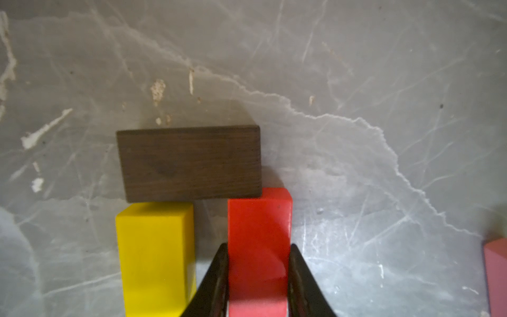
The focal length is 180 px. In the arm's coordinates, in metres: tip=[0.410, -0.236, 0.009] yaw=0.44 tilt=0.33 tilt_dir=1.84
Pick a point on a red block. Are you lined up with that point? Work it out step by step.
Red block: at (259, 217)
Where the gripper would land: (255, 253)
Offset right in the image ≈ 0.001 m
Offset up in the image ≈ 0.026 m
Image right, in the arm's axes = (cos(yaw), sin(yaw)) = (cos(0.44), sin(0.44)) = (0.905, 0.426)
Image up, in the arm's axes = (-sin(yaw), cos(yaw)) = (-0.426, 0.905)
Move = offset right × image right + offset up × image up = 0.001 × (0.905, 0.426) + 0.026 × (-0.426, 0.905) = (-0.010, 0.024) m
New position = tip + move = (0.410, -0.236) + (-0.010, 0.024) = (0.400, -0.212) m
Distance to move = √((-0.010)² + 0.024²) = 0.026 m
Lined up (within 0.02 m)? 0.026 ≥ 0.02, so no
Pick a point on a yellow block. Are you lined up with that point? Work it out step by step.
Yellow block: at (155, 247)
Where the gripper would land: (255, 253)
Offset right in the image ≈ -0.046 m
Offset up in the image ≈ 0.014 m
Image right, in the arm's axes = (cos(yaw), sin(yaw)) = (cos(0.44), sin(0.44)) = (0.905, 0.426)
Image up, in the arm's axes = (-sin(yaw), cos(yaw)) = (-0.426, 0.905)
Move = offset right × image right + offset up × image up = -0.046 × (0.905, 0.426) + 0.014 × (-0.426, 0.905) = (-0.048, -0.007) m
New position = tip + move = (0.410, -0.236) + (-0.048, -0.007) = (0.362, -0.243) m
Distance to move = √((-0.048)² + (-0.007)²) = 0.049 m
Lined up (within 0.02 m)? 0.049 ≥ 0.02, so no
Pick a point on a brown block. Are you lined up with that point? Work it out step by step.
Brown block: at (189, 163)
Where the gripper would land: (255, 253)
Offset right in the image ≈ -0.028 m
Offset up in the image ≈ 0.050 m
Image right, in the arm's axes = (cos(yaw), sin(yaw)) = (cos(0.44), sin(0.44)) = (0.905, 0.426)
Image up, in the arm's axes = (-sin(yaw), cos(yaw)) = (-0.426, 0.905)
Move = offset right × image right + offset up × image up = -0.028 × (0.905, 0.426) + 0.050 × (-0.426, 0.905) = (-0.047, 0.033) m
New position = tip + move = (0.410, -0.236) + (-0.047, 0.033) = (0.363, -0.203) m
Distance to move = √((-0.047)² + 0.033²) = 0.057 m
Lined up (within 0.02 m)? 0.057 ≥ 0.02, so no
